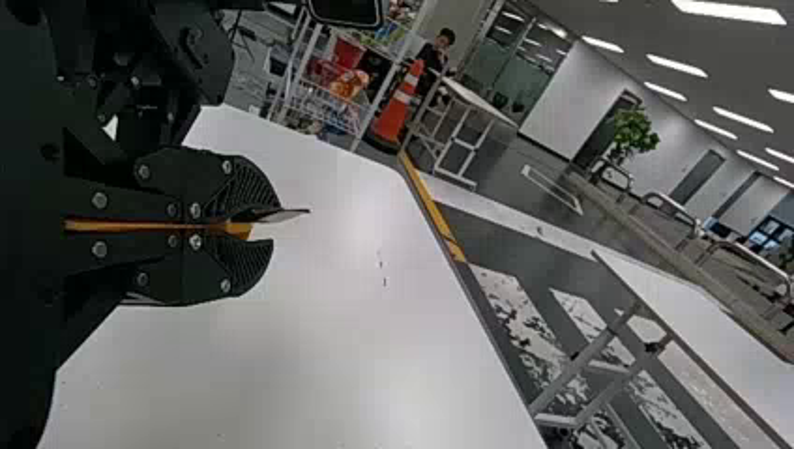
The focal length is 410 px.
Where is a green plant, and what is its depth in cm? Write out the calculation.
Position in the image: (635, 141)
Edges: (618, 113), (636, 152)
Size in the image = √((636 − 618)² + (152 − 113)²) = 43 px
Real size ≈ 64.2 cm
Depth = focal length × real size ÷ size in the image = 410 × 64.2 ÷ 43 = 612.1 cm
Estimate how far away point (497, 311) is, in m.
2.186
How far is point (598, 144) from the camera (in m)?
6.017
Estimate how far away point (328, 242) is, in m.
0.541
